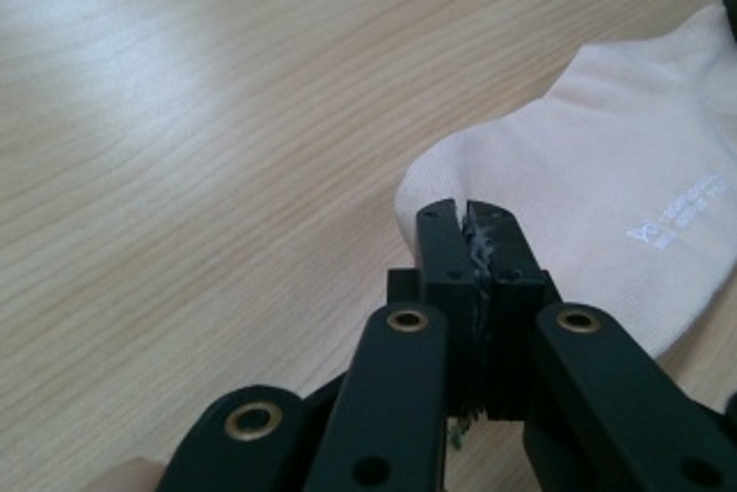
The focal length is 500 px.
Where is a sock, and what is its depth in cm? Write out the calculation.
Position in the image: (639, 165)
Edge pixels: (537, 101), (732, 260)
Size in pixels = √((732 - 537)² + (260 - 101)²) = 252 px
Actual size ≈ 8.7 cm
Distance from the camera = focal length · actual size / size in pixels = 500 · 8.7 / 252 = 17.3 cm
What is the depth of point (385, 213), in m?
0.17
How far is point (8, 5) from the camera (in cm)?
22.4
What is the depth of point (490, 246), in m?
0.09
